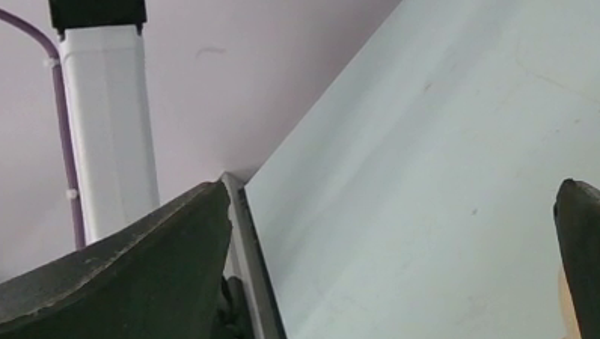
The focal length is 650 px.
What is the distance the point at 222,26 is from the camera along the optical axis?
2.553 ft

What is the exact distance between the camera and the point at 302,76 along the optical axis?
0.828 metres

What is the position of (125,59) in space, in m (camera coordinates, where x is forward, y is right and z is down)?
(0.479, -0.122, -0.079)

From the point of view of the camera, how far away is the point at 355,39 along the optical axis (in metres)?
0.818

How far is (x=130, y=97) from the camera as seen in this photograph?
1.610 ft

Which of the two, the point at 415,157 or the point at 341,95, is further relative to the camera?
the point at 341,95

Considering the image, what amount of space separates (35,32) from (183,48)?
15.4cm

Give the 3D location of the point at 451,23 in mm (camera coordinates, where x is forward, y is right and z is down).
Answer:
(620, 150, -145)

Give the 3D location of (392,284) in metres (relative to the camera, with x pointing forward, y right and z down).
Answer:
(0.497, 0.072, 0.087)

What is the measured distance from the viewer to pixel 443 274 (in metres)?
0.457

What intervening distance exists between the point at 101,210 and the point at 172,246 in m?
0.411

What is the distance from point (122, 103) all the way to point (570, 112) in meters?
0.321

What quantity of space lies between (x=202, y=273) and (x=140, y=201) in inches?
15.62

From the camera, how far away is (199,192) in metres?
0.138

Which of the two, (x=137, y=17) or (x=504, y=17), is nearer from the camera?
(x=137, y=17)

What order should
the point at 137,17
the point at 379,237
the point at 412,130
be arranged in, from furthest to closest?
the point at 412,130 > the point at 379,237 > the point at 137,17

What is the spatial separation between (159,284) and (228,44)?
702mm

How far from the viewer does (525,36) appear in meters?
0.516

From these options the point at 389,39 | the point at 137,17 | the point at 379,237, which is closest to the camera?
the point at 137,17

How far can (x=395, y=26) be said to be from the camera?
0.712 meters

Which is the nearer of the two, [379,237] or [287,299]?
[379,237]

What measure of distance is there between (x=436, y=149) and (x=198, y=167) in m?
0.406

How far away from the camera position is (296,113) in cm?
85.2
